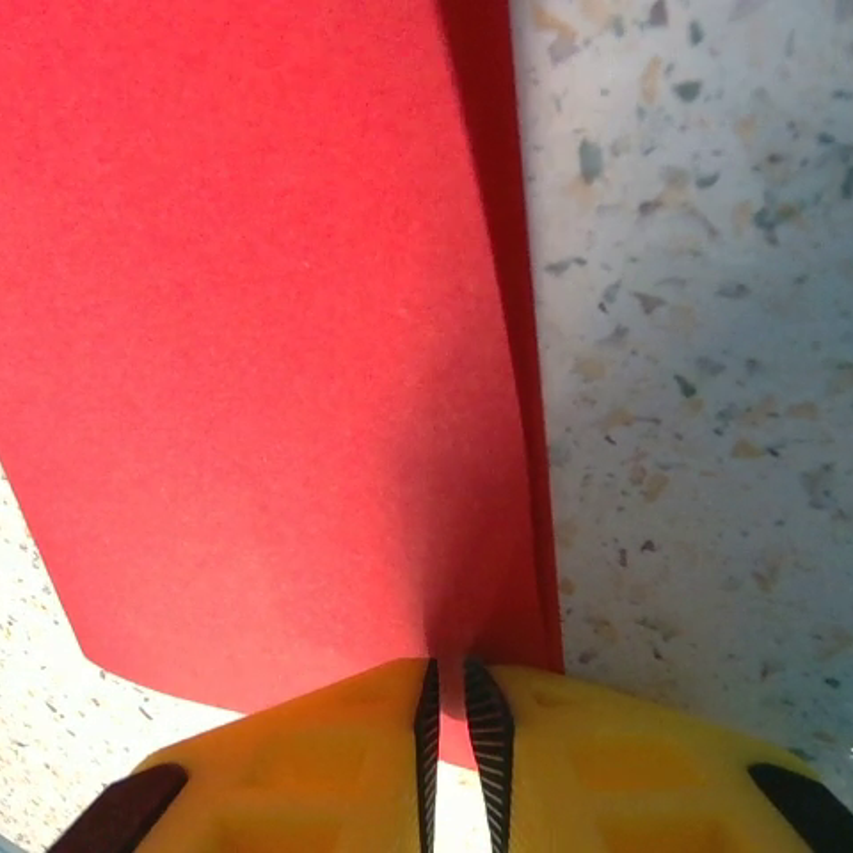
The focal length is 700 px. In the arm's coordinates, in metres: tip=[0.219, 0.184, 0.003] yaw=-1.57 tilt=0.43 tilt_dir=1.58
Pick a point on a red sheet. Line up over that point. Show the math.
Red sheet: pixel (215, 231)
Where the gripper would land: (465, 690)
Gap right in the image ≈ -0.029 m
Gap up in the image ≈ 0.059 m
Image right, in the arm's axes = (cos(yaw), sin(yaw)) = (cos(-1.57), sin(-1.57)) = (0.001, -1.000)
Image up, in the arm's axes = (-sin(yaw), cos(yaw)) = (1.000, 0.001)
Move = gap right × image right + gap up × image up = -0.029 × (0.001, -1.000) + 0.059 × (1.000, 0.001) = (0.059, 0.029) m
Goal = tip + move = (0.219, 0.184) + (0.059, 0.029) = (0.278, 0.213) m
Length of the move = √(0.059² + 0.029²) = 0.066 m
Lined up to begin with (within 0.02 m)? 0.066 ≥ 0.02, so no
